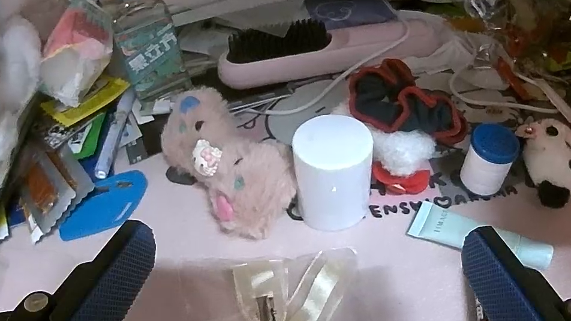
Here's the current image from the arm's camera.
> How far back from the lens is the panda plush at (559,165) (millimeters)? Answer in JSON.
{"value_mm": 185}
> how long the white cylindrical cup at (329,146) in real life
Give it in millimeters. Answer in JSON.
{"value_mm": 63}
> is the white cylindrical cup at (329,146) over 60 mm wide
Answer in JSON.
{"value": false}
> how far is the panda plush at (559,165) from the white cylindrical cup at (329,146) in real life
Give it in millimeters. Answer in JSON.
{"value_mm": 144}
